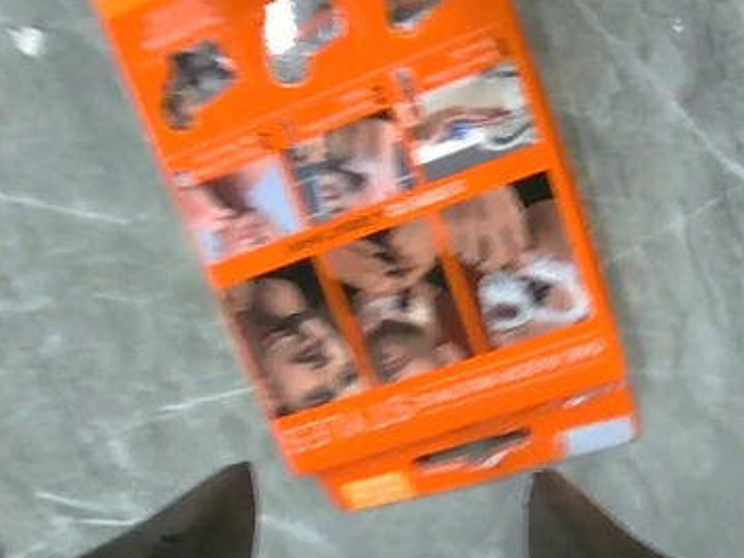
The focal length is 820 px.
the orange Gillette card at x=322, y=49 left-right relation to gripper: left
